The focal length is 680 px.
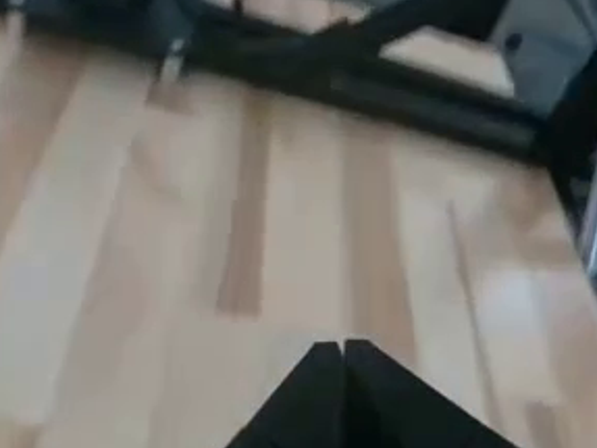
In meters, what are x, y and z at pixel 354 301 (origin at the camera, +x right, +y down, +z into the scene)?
(0.031, 0.043, 0.378)

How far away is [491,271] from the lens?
43.6 centimetres

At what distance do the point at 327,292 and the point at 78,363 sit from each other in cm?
14.1

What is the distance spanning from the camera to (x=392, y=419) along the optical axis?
0.250 feet

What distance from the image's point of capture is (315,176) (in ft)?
1.466

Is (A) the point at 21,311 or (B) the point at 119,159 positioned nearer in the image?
(A) the point at 21,311

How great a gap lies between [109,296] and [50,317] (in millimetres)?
30

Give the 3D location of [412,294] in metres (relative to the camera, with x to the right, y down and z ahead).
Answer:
(0.067, 0.042, 0.396)

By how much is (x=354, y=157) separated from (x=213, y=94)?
109 millimetres

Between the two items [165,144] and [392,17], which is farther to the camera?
[392,17]

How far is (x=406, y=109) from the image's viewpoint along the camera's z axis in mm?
518

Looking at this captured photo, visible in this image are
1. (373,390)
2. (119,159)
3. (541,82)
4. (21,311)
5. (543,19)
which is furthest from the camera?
(543,19)

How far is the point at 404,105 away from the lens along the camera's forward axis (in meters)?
0.519

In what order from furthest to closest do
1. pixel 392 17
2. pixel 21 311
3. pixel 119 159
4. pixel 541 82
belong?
pixel 541 82 → pixel 392 17 → pixel 119 159 → pixel 21 311

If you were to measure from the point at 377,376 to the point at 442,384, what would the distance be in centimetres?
27.9

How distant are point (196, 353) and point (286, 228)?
110 mm

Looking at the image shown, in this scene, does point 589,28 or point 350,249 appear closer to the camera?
point 350,249

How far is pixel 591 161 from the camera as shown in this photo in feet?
1.739

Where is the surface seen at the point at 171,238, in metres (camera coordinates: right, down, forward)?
(-0.069, 0.008, 0.366)

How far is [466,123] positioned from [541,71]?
92.61 inches

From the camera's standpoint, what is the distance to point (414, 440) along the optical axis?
0.071m

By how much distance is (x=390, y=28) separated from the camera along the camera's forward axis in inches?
18.52

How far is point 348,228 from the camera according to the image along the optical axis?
1.381 feet
